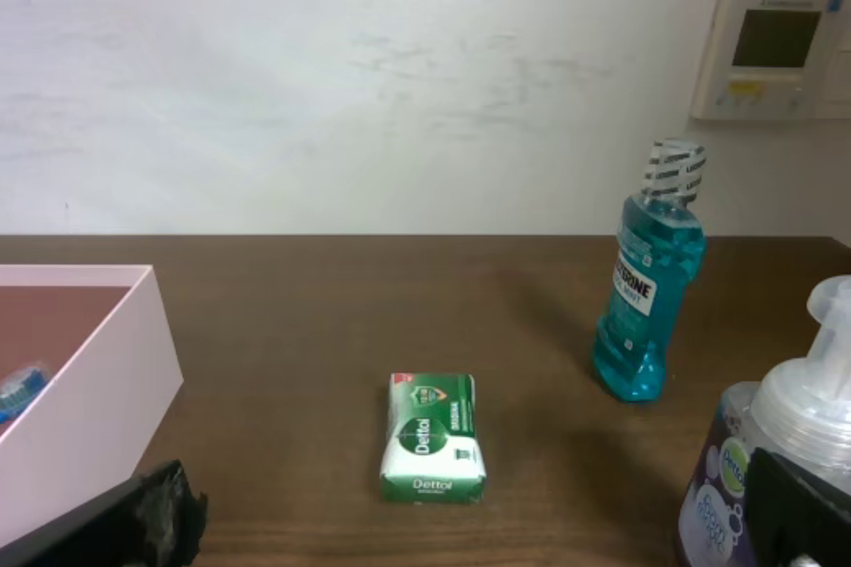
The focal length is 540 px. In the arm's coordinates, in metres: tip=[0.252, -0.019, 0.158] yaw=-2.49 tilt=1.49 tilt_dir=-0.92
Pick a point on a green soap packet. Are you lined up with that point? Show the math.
Green soap packet: pixel (431, 474)
Where the gripper would land, going straight down: below the image
Offset right in the image ≈ -0.004 m
Offset up in the image ≈ 0.136 m
Image right, in the arm's axes = (cos(yaw), sin(yaw)) = (cos(-2.49), sin(-2.49)) = (-0.795, -0.606)
Image up, in the arm's axes = (-sin(yaw), cos(yaw)) = (0.606, -0.795)
Move = offset right × image right + offset up × image up = -0.004 × (-0.795, -0.606) + 0.136 × (0.606, -0.795) = (0.086, -0.106) m
Target = tip + move = (0.252, -0.019) + (0.086, -0.106) = (0.338, -0.125) m
Distance to move = √(0.086² + (-0.106)²) = 0.136 m
Lined up (within 0.02 m)? 0.136 ≥ 0.02, so no
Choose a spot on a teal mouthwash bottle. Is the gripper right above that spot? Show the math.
Teal mouthwash bottle: pixel (661, 235)
Where the gripper would land, going straight down: below the image
Offset right in the image ≈ 0.131 m
Offset up in the image ≈ 0.240 m
Image right, in the arm's axes = (cos(yaw), sin(yaw)) = (cos(-2.49), sin(-2.49)) = (-0.795, -0.606)
Image up, in the arm's axes = (-sin(yaw), cos(yaw)) = (0.606, -0.795)
Move = offset right × image right + offset up × image up = 0.131 × (-0.795, -0.606) + 0.240 × (0.606, -0.795) = (0.041, -0.270) m
Target = tip + move = (0.252, -0.019) + (0.041, -0.270) = (0.293, -0.289) m
Distance to move = √(0.041² + (-0.270)²) = 0.273 m
Lined up (within 0.02 m)? 0.273 ≥ 0.02, so no
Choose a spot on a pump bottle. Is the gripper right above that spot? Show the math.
Pump bottle: pixel (815, 416)
Where the gripper would land, going straight down: below the image
Offset right in the image ≈ 0.135 m
Offset up in the image ≈ 0.082 m
Image right, in the arm's axes = (cos(yaw), sin(yaw)) = (cos(-2.49), sin(-2.49)) = (-0.795, -0.606)
Image up, in the arm's axes = (-sin(yaw), cos(yaw)) = (0.606, -0.795)
Move = offset right × image right + offset up × image up = 0.135 × (-0.795, -0.606) + 0.082 × (0.606, -0.795) = (-0.058, -0.147) m
Target = tip + move = (0.252, -0.019) + (-0.058, -0.147) = (0.194, -0.166) m
Distance to move = √((-0.058)² + (-0.147)²) = 0.158 m
Lined up (within 0.02 m)? 0.158 ≥ 0.02, so no
